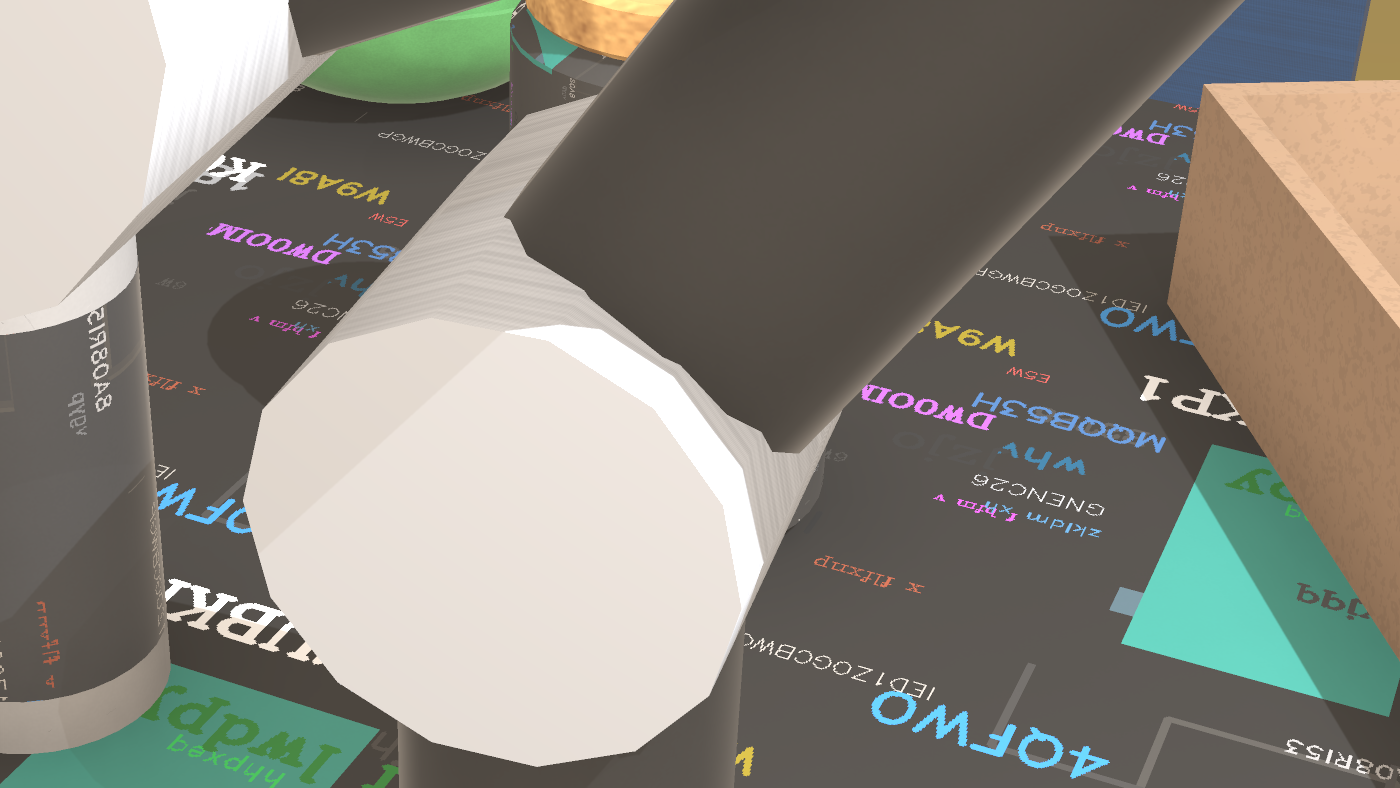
pixel (619, 403) vs pixel (50, 282) depth delta (millimeters):
81
depth at pixel (110, 94) (millimeters):
251
more distant of pixel (703, 321) / pixel (984, 389):
pixel (984, 389)
pixel (47, 698) observed depth (millimeters):
548
viewer distance to pixel (1276, 210) (millimeters):
676
pixel (1276, 210) to pixel (50, 282) dist (millimeters):
473
